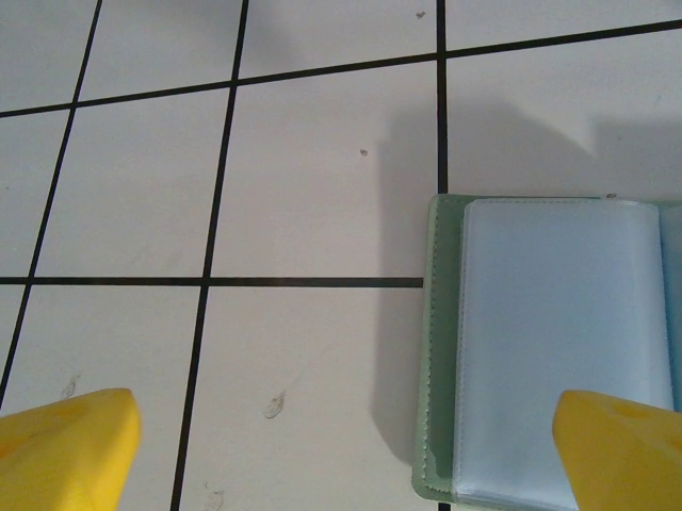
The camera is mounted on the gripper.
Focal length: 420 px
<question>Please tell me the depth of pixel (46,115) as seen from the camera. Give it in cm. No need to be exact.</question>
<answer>24 cm.</answer>
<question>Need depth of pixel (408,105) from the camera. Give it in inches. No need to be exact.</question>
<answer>7 in.</answer>
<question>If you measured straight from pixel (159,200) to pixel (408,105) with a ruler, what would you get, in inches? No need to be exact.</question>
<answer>5 in.</answer>
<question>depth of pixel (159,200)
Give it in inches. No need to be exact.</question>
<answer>8 in.</answer>
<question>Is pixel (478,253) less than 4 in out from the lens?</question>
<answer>No.</answer>
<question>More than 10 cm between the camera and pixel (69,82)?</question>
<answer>Yes.</answer>
